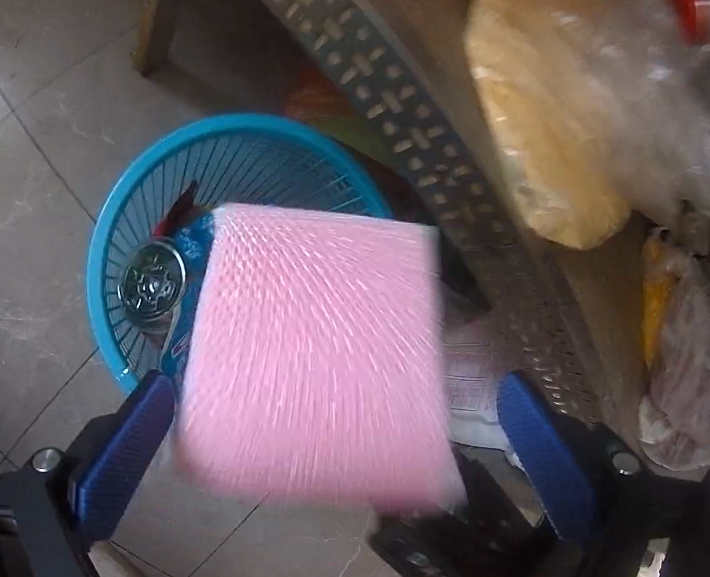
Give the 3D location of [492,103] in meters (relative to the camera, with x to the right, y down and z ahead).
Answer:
(0.070, -0.091, 0.181)

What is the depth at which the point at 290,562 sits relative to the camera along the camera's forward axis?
0.516 m

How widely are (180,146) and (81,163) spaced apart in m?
0.230

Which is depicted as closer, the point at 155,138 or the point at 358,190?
the point at 358,190

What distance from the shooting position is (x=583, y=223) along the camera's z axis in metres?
0.190

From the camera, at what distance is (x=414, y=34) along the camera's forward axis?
0.527ft

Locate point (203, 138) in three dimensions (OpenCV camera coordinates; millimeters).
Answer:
(-108, -106, 263)

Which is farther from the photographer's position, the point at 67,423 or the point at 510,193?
the point at 67,423

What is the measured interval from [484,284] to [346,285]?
5.45 inches

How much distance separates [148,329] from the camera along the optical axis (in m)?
0.258

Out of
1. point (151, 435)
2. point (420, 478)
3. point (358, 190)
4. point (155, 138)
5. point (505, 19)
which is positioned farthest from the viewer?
point (155, 138)

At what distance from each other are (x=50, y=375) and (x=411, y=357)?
425 mm

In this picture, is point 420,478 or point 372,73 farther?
point 372,73

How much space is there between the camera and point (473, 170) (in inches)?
7.24

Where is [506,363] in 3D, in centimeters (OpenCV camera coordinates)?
(19.7, 9.8, 49.8)

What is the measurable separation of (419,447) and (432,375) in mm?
23

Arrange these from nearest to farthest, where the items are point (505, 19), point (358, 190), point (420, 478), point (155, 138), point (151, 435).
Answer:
1. point (151, 435)
2. point (420, 478)
3. point (505, 19)
4. point (358, 190)
5. point (155, 138)

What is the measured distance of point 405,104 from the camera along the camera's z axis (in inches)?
6.97

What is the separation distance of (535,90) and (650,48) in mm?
64

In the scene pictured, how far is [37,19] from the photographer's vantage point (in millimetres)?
312

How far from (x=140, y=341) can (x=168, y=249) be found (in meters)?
0.069

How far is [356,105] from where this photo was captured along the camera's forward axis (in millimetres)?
195

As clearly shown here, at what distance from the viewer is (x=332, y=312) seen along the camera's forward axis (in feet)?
0.422
